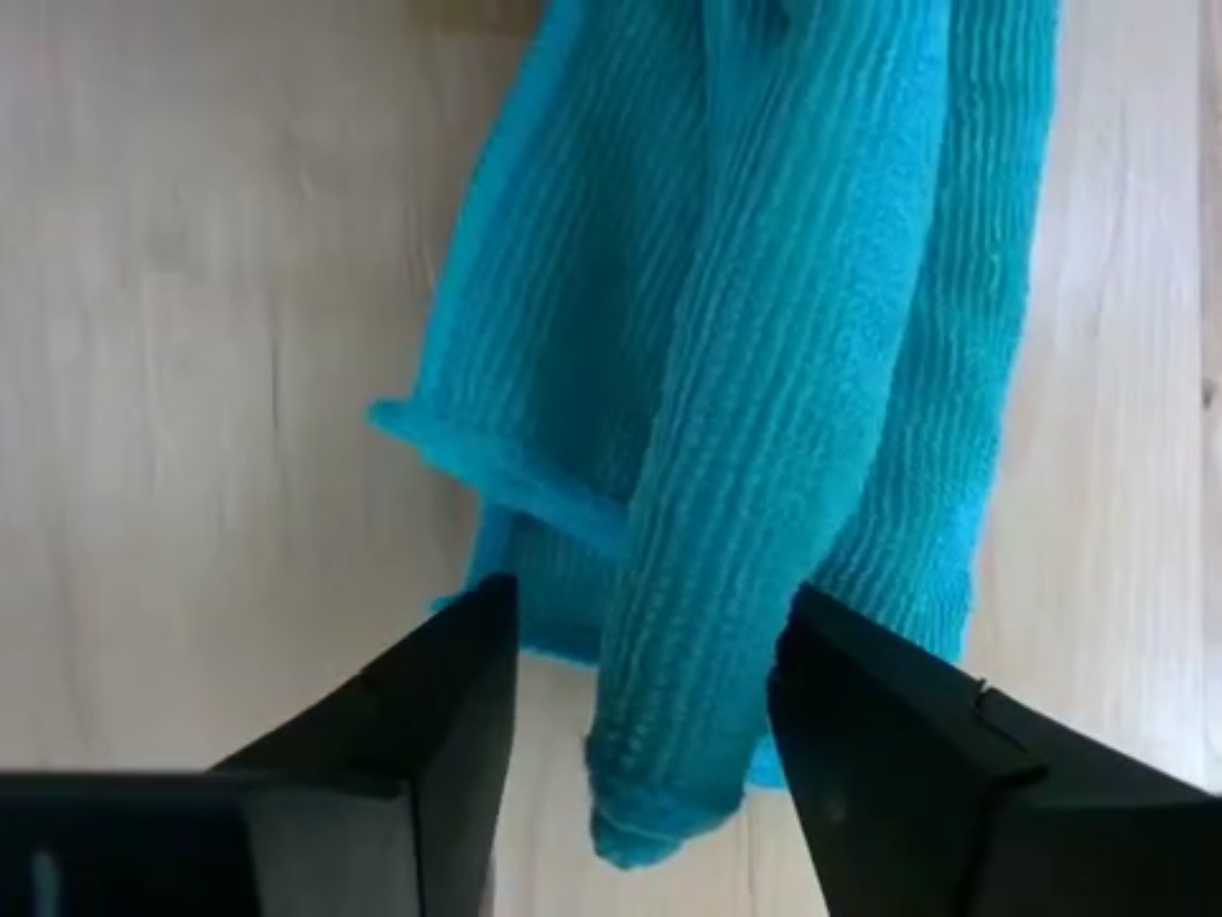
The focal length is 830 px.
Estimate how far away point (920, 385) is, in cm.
11.4
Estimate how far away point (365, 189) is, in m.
0.114
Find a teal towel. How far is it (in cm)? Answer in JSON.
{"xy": [721, 345], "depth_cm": 8.6}
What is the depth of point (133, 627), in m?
0.109
